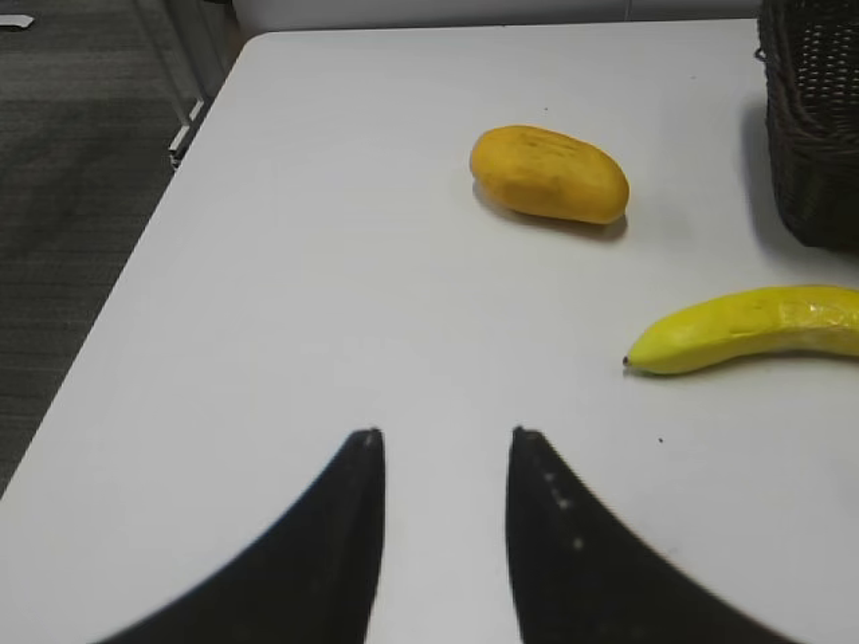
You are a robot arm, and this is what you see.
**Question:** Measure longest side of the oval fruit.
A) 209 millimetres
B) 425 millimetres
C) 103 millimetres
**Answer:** C) 103 millimetres

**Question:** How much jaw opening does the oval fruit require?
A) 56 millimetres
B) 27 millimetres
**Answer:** A) 56 millimetres

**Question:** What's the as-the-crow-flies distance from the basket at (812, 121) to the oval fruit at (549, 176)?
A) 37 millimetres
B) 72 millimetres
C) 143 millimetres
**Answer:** C) 143 millimetres

